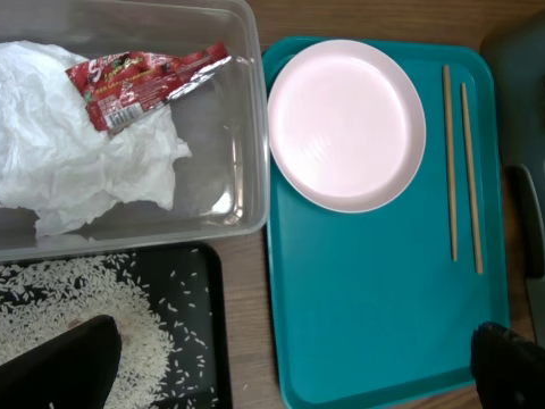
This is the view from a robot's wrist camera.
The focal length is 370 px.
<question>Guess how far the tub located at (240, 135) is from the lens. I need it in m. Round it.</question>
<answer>About 0.39 m.</answer>
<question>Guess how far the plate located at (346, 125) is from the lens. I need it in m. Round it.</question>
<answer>About 0.41 m.</answer>
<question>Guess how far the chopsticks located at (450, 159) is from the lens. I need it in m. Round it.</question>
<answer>About 0.45 m.</answer>
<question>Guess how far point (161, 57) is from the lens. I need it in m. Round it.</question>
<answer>About 0.33 m.</answer>
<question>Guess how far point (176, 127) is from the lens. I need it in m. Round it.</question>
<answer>About 0.37 m.</answer>
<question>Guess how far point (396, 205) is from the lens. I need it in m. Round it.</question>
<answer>About 0.43 m.</answer>
